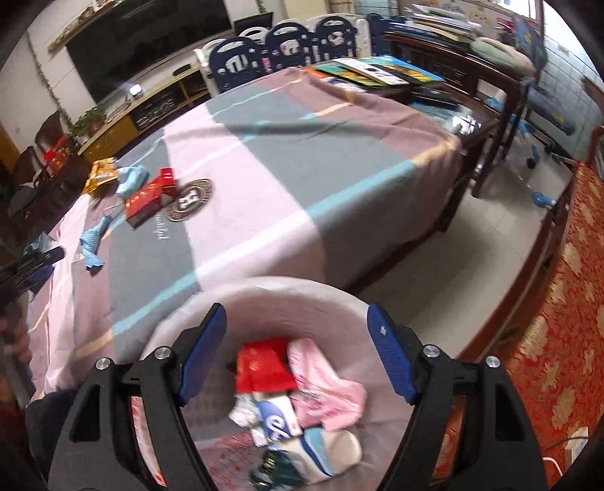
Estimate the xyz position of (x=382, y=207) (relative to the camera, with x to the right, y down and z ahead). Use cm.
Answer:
(9.7, -4.4, 25.7)

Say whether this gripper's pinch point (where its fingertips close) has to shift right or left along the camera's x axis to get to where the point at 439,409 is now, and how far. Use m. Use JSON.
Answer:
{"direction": "right", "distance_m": 0.039}

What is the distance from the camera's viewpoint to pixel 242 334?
0.23 meters

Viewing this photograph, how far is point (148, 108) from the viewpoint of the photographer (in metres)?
1.57

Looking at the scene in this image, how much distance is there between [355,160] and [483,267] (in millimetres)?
655

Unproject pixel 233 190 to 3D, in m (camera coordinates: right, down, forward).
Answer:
(-0.084, -0.069, 0.284)

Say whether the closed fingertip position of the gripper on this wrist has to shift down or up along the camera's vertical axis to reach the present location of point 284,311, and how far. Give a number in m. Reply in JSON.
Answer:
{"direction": "down", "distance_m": 0.029}

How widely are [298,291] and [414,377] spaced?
5.19 inches

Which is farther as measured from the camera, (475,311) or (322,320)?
(475,311)

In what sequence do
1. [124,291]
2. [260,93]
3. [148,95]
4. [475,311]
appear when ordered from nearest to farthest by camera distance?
[124,291]
[260,93]
[475,311]
[148,95]

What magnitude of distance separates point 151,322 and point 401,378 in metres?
0.24

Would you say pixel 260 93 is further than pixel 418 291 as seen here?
No

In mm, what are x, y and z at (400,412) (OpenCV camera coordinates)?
(87, 144, 147)

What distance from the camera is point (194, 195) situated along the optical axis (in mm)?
298

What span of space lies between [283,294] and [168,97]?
7.744 ft

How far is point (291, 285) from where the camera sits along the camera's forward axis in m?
0.19

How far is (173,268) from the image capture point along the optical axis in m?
0.24

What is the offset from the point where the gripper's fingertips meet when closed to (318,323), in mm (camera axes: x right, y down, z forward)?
(19, 42, 95)

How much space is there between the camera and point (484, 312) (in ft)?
1.70

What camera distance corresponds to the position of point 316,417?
0.665ft

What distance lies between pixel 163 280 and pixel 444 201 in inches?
16.99

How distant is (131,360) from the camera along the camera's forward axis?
0.19m

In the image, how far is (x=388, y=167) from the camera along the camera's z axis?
256mm

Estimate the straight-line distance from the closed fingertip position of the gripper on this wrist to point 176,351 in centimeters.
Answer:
7.3

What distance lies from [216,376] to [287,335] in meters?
0.12

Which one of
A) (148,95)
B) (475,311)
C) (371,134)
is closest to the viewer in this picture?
(371,134)

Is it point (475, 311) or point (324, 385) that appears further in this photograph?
point (475, 311)
